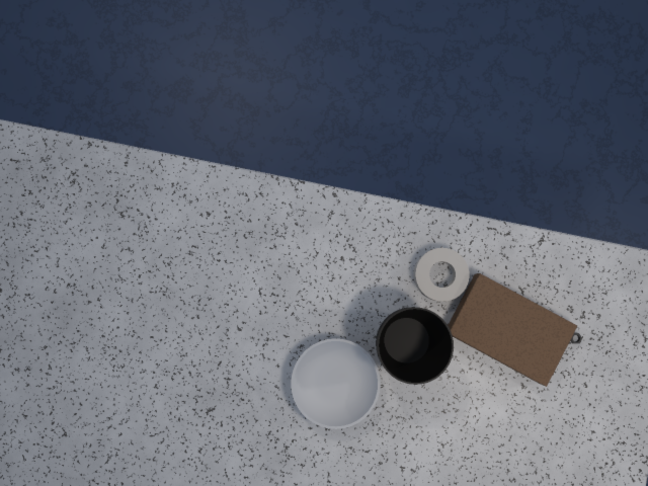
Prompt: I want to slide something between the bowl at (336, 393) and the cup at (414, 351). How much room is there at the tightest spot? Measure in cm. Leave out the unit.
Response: 1.0

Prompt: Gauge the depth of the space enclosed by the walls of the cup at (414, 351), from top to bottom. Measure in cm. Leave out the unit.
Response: 7.8

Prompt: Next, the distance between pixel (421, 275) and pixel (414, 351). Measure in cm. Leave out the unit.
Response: 9.4

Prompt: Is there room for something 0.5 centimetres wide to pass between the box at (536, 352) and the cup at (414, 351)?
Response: yes

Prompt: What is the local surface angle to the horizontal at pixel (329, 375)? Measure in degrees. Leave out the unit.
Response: 0

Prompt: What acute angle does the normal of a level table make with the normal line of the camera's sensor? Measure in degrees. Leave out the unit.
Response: 4

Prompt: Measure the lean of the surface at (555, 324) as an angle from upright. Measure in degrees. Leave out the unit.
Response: 90

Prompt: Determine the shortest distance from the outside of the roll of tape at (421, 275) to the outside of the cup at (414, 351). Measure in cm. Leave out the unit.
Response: 2.2

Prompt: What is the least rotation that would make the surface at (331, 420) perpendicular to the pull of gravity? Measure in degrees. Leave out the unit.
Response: 53

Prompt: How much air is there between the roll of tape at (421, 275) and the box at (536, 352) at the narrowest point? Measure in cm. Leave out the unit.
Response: 0.5

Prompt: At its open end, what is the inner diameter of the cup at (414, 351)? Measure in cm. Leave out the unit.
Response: 8.1

